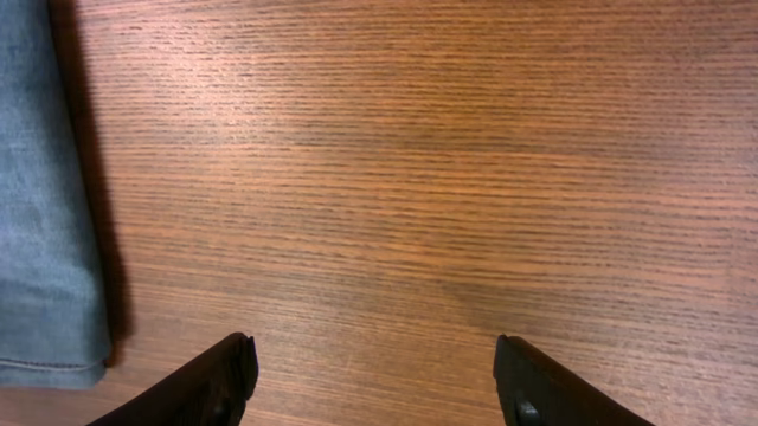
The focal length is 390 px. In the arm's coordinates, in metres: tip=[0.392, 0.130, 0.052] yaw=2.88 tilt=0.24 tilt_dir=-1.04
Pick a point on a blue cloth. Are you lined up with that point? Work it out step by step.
Blue cloth: at (53, 324)
Where the gripper would land: (403, 259)
Gap right in the image ≈ -0.182 m
Gap up in the image ≈ -0.051 m
Image right, in the arm's axes = (cos(yaw), sin(yaw)) = (cos(2.88), sin(2.88)) = (-0.966, 0.259)
Image up, in the arm's axes = (-sin(yaw), cos(yaw)) = (-0.259, -0.966)
Move = gap right × image right + gap up × image up = -0.182 × (-0.966, 0.259) + (-0.051) × (-0.259, -0.966) = (0.189, 0.002) m
Goal = tip + move = (0.392, 0.130) + (0.189, 0.002) = (0.581, 0.132) m
Distance to move = √(0.189² + 0.002²) = 0.189 m
Lined up (within 0.02 m)? 0.189 ≥ 0.02, so no
